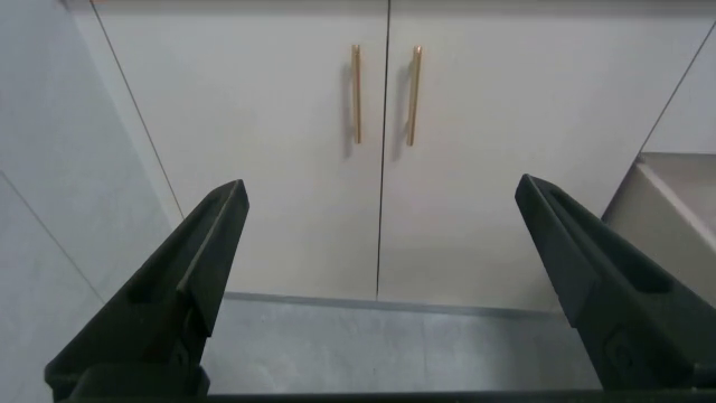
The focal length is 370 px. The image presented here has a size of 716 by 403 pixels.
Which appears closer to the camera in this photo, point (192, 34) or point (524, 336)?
point (192, 34)

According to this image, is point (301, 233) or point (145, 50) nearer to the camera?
point (145, 50)

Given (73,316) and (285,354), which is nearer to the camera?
(73,316)

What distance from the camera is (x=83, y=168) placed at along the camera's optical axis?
53.1 centimetres

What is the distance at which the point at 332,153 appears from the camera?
61.3cm

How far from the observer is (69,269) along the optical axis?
0.519 meters

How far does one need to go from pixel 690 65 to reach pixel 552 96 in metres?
0.173

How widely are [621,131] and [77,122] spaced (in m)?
0.801

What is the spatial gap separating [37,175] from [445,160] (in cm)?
57.4

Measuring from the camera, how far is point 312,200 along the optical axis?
2.261 ft

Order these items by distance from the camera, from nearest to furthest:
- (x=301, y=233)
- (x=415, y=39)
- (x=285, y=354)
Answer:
1. (x=415, y=39)
2. (x=301, y=233)
3. (x=285, y=354)

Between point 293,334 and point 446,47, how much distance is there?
780 mm

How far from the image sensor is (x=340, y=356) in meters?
0.915

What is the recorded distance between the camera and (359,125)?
0.548 metres

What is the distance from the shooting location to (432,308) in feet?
3.247

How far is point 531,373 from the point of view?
868mm

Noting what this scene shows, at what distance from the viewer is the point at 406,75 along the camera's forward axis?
51.4 cm

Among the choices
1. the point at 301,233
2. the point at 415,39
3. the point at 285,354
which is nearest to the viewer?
the point at 415,39

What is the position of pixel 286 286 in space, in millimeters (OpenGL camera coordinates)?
(-162, -192, -880)

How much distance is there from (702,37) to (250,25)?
0.581 m

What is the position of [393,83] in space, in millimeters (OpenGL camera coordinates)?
(56, 176, -523)

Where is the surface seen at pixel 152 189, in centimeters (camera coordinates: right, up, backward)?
(-38.4, 3.1, -69.4)

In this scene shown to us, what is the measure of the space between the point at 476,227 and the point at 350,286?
32.7cm
